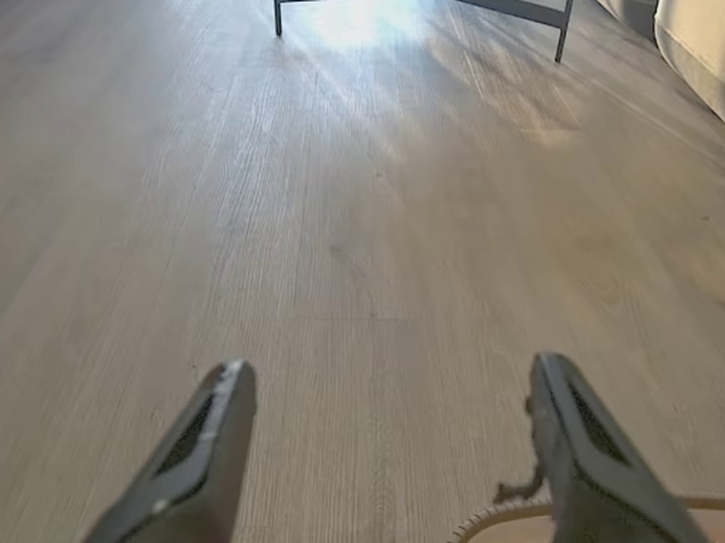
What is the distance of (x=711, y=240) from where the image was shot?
108.1cm

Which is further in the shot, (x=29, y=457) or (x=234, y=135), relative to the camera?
(x=234, y=135)

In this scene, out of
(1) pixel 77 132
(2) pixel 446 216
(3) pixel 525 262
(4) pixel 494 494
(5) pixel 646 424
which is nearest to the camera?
(4) pixel 494 494

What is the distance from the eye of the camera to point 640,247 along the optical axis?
1065 millimetres

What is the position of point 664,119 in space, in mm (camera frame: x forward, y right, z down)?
(1468, 657, -333)

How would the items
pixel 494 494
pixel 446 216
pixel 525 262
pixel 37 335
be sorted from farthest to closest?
pixel 446 216
pixel 525 262
pixel 37 335
pixel 494 494

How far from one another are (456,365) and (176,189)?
60.4 centimetres

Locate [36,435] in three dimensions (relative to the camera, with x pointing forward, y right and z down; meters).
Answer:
(0.763, -0.352, 0.178)

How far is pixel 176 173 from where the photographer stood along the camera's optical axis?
48.67 inches

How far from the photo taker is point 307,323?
909mm

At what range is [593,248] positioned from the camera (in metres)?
1.057

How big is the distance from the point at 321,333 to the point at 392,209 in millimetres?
332

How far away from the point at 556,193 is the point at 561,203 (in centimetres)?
3.2

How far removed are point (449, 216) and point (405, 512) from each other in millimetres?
571

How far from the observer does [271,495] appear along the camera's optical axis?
69.5cm

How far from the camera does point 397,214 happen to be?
1135 millimetres

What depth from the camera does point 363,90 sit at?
1552 millimetres

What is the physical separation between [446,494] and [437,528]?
0.041 m

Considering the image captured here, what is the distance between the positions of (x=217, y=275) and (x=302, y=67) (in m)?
0.825

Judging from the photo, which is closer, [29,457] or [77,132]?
[29,457]

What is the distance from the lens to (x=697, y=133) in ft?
4.626

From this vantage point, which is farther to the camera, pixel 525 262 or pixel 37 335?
pixel 525 262

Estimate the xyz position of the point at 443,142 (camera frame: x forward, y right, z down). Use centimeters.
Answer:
(134.9, 15.8, -25.4)
